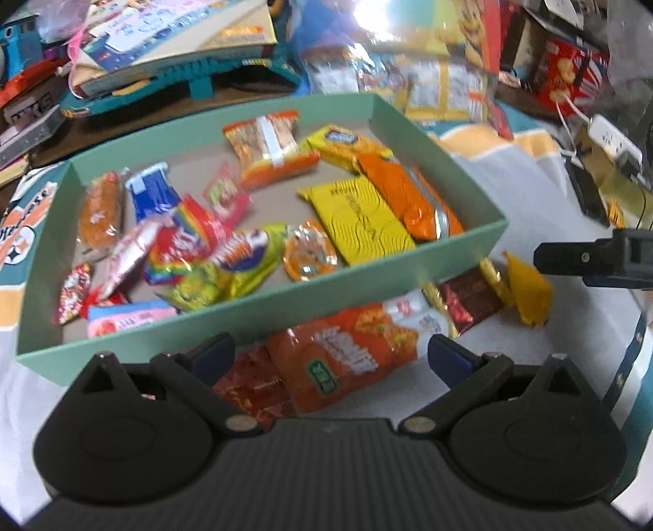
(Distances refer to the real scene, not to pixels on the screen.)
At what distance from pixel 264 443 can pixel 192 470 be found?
0.054 feet

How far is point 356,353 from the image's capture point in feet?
0.607

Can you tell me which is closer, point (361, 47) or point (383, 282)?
point (383, 282)

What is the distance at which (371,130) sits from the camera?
36.6 centimetres

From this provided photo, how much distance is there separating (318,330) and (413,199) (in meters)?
0.136

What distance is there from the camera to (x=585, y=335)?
20.5 centimetres

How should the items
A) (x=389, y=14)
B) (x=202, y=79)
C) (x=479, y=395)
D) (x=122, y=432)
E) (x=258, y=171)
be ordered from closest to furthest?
1. (x=122, y=432)
2. (x=479, y=395)
3. (x=258, y=171)
4. (x=389, y=14)
5. (x=202, y=79)

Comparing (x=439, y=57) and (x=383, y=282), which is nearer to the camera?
(x=383, y=282)

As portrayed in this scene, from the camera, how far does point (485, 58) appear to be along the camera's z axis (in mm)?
351

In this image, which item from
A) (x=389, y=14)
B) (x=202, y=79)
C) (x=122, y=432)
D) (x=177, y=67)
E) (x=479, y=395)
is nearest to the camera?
(x=122, y=432)

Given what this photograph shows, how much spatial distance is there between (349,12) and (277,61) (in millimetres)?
141

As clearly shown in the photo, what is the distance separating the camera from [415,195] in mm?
251

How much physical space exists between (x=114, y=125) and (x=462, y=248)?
516 mm

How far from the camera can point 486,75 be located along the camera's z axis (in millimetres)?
370

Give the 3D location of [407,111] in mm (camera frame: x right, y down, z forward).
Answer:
(115, -220, 396)

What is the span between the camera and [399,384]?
7.25 inches

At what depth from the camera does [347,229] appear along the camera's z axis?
230 mm

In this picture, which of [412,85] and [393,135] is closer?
[393,135]

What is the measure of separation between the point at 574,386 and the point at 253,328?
165 mm

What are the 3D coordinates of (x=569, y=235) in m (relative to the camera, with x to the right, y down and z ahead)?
(0.296, -0.032, 0.286)

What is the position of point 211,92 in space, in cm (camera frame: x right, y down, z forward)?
(-18.3, -26.2, 39.2)

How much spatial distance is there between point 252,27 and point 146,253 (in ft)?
1.217

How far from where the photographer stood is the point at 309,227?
0.744 feet
